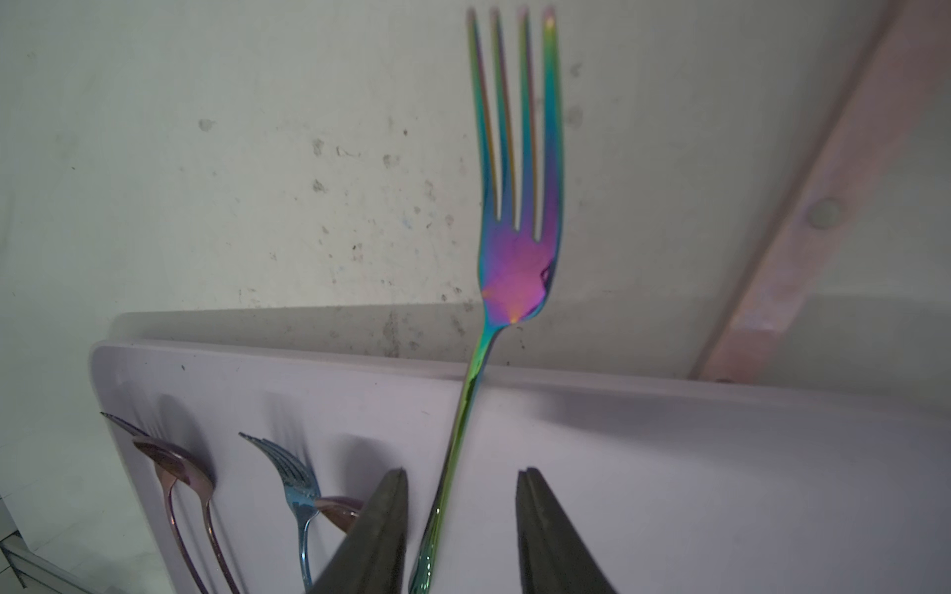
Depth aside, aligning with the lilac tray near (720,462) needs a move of 8 cm to the right and 0 cm up.
